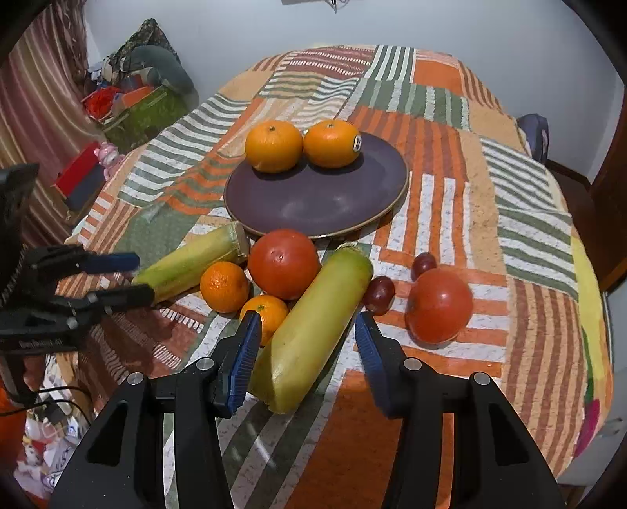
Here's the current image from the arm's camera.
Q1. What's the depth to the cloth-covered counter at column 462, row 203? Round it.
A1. 20 cm

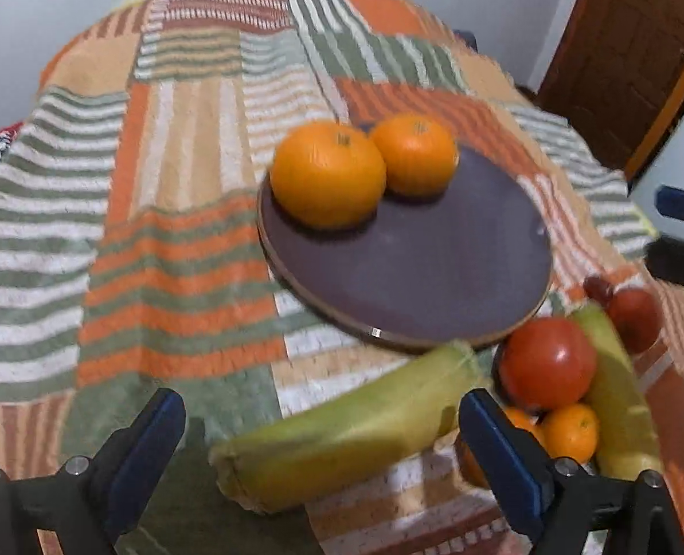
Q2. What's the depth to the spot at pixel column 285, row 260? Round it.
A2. 18 cm

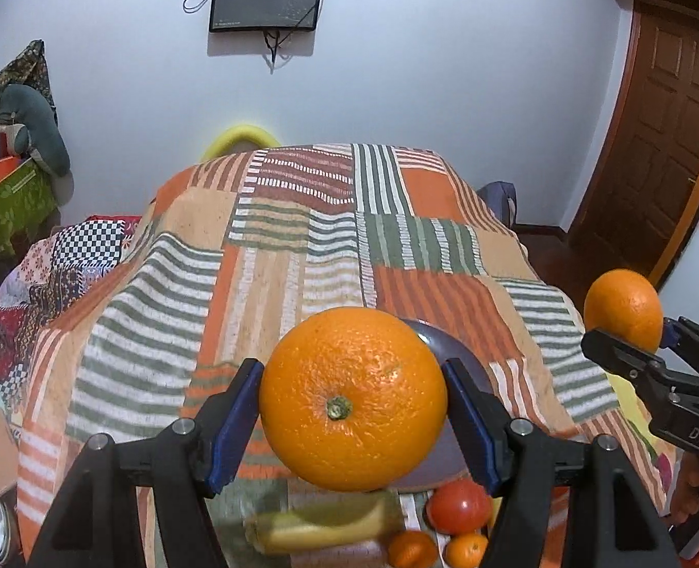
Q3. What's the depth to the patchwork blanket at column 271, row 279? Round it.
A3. 40 cm

